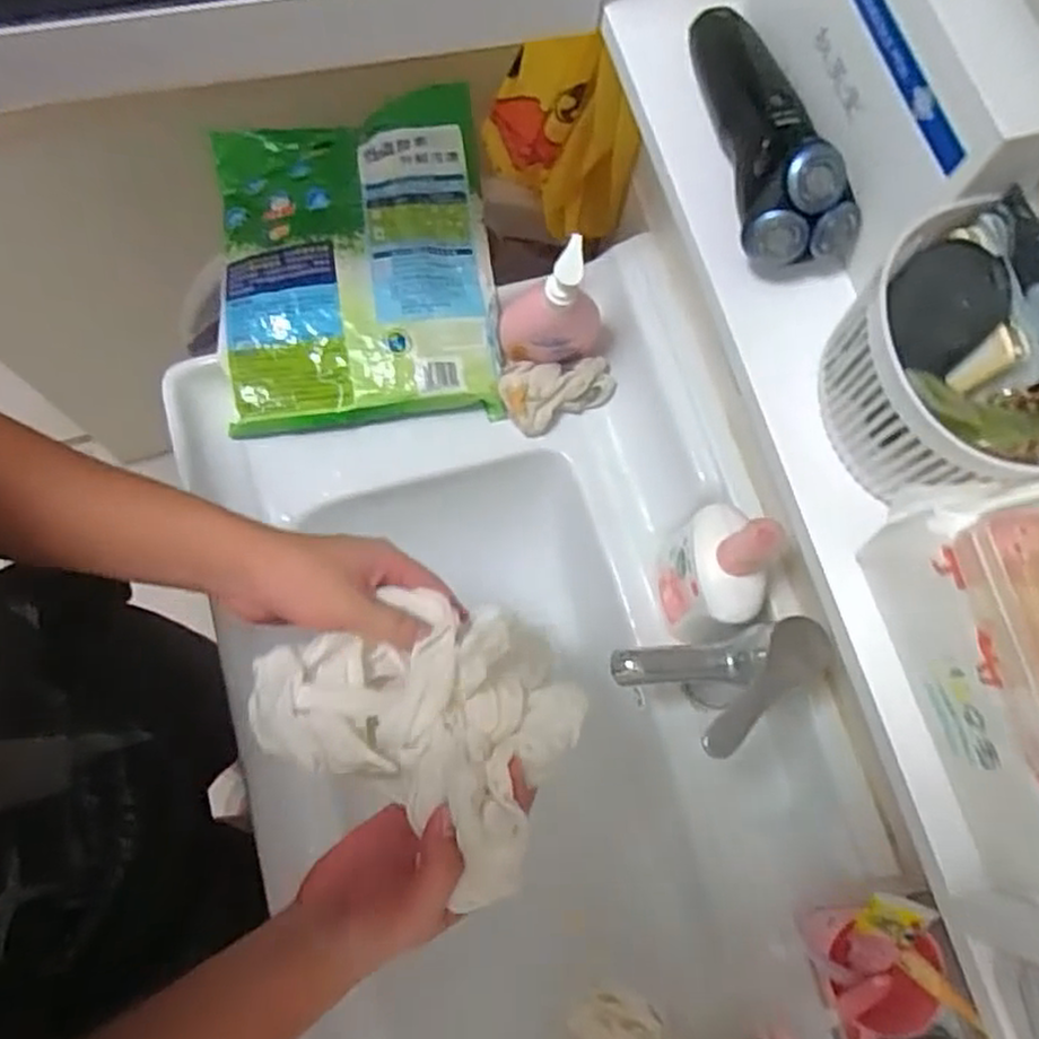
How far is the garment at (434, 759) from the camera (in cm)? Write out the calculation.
Endpoints: (255, 659), (519, 883)
Real span ~ 20.8 cm
Span in the image = sqrt((519 - 255)**2 + (883 - 659)**2) = 346 px
Focal length ~ 820 px
Distance from the camera = focal length * real span / span in the image = 820 * 20.8 / 346 = 49.3 cm
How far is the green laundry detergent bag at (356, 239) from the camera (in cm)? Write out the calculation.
Endpoints: (389, 100), (387, 420)
Real span ~ 30.5 cm
Span in the image = sqrt((389 - 387)**2 + (420 - 100)**2) = 320 px
Distance from the camera = focal length * real span / span in the image = 820 * 30.5 / 320 = 78.2 cm
